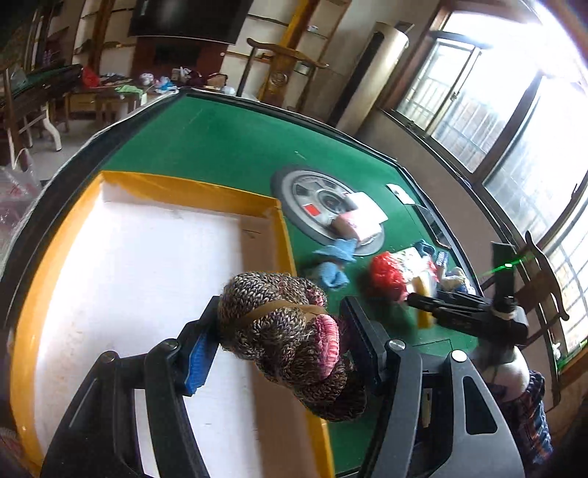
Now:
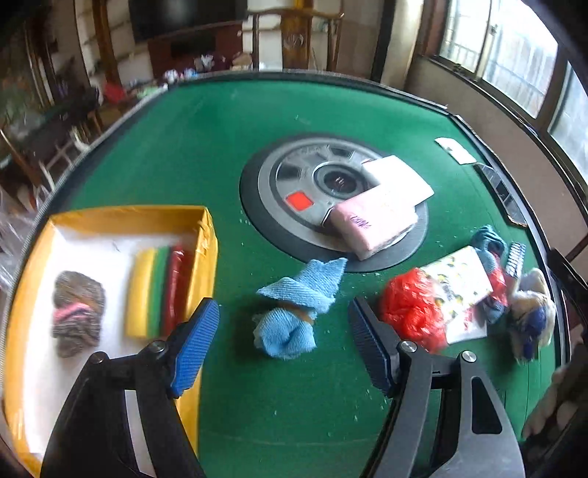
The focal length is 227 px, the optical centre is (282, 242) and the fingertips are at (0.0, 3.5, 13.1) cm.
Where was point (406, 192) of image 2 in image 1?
[373, 215]
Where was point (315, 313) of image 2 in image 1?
[343, 267]
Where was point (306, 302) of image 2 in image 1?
[342, 258]
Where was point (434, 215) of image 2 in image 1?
[388, 232]
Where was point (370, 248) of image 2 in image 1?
[360, 240]
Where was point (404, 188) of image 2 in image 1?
[372, 212]
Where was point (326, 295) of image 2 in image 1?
[350, 256]
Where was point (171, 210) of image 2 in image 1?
[247, 194]
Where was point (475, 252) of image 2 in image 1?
[417, 250]
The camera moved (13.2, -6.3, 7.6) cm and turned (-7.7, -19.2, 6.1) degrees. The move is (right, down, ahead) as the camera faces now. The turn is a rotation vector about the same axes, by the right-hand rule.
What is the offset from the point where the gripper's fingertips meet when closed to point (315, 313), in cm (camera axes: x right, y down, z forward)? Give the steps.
Match in image 1: (343, 267)
Lens distortion: small
Without the rotation = (343, 267) rotated by (7.7, 19.2, -6.1) degrees = (437, 226)
Parallax in x = 437 − 315 = 122 px
Pixels from centre = 437 − 282 = 155 px
Depth = (focal length × move right − pixels from centre × move ahead) / parallax = (227 × 13.2 − 155 × 7.6) / 122 = (2996.4 − 1178) / 122 = 1818.4 / 122 = 14.9 cm
Right of the camera ≈ 2.3 cm
Down from the camera ≈ 4.9 cm
Offset = (right, down, depth) − fingertips = (2.3, 4.9, 14.9) − (0.0, 3.5, 13.1) = (2.3, 1.4, 1.8) cm
If I closed now, would that point be between the fingertips? no
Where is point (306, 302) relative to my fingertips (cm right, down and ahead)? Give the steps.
Match in image 1: (342, 258)
Lens distortion: small
Without the rotation = (342, 258) rotated by (7.7, 19.2, -6.1) degrees = (435, 215)
Parallax in x = 435 − 306 = 129 px
Pixels from centre = 435 − 282 = 153 px
Depth = (focal length × move right − pixels from centre × move ahead) / parallax = (227 × 13.2 − 153 × 7.6) / 129 = (2996.4 − 1162.8) / 129 = 1833.6 / 129 = 14.2 cm
Right of the camera = (x − centre x) × depth / focal length = (306 − 282) × 14.2 / 227 = 1.5 cm
Down from the camera = (y − centre y) × depth / focal length = (302 − 242) × 14.2 / 227 = 3.8 cm
Offset = (right, down, depth) − fingertips = (1.5, 3.8, 14.2) − (0.0, 3.5, 13.1) = (1.5, 0.3, 1.1) cm
If I closed now, would that point be between the fingertips? maybe
